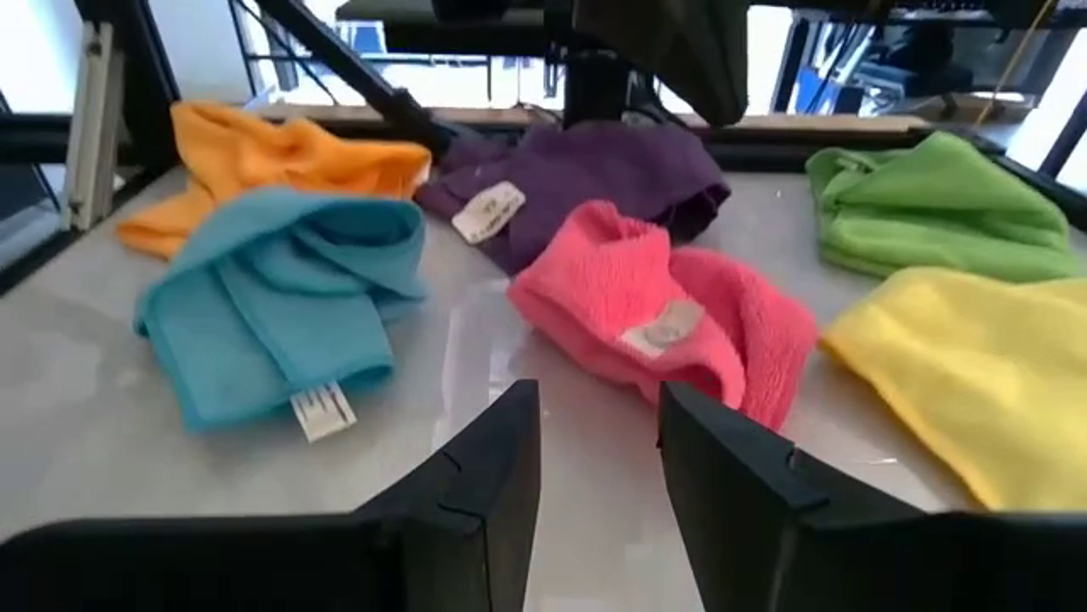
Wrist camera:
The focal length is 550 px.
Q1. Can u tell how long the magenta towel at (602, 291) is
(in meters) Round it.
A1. 0.13 m.

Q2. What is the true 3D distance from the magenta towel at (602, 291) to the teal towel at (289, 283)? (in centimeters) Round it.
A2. 14 cm.

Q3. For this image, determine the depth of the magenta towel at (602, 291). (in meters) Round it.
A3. 0.25 m.

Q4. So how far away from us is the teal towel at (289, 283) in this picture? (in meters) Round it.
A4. 0.25 m.

